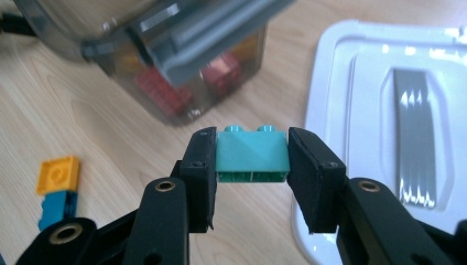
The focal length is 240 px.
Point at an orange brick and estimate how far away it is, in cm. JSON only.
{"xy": [61, 168], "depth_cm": 21.8}
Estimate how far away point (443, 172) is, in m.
0.180
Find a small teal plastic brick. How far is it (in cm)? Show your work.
Position in the image: (251, 151)
Opposite edges: (252, 131), (252, 181)
Size in pixels = 181 - 131 = 50 px
Real size ~ 2.0 cm
Distance = focal length * real size / size in pixels = 240 * 2.0 / 50 = 9.6 cm
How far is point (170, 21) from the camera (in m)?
0.116
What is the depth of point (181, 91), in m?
0.181
